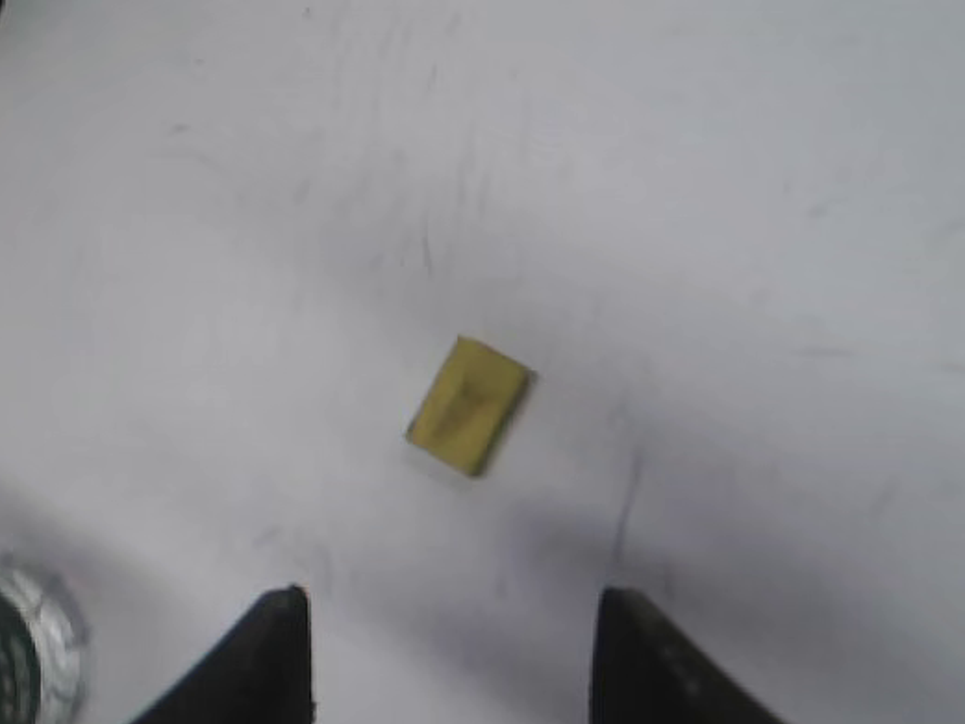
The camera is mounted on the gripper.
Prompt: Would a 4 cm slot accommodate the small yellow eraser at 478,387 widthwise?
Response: yep

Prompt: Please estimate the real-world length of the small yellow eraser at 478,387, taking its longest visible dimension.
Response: roughly 3.1 cm

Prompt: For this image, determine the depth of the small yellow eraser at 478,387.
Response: roughly 23.6 cm

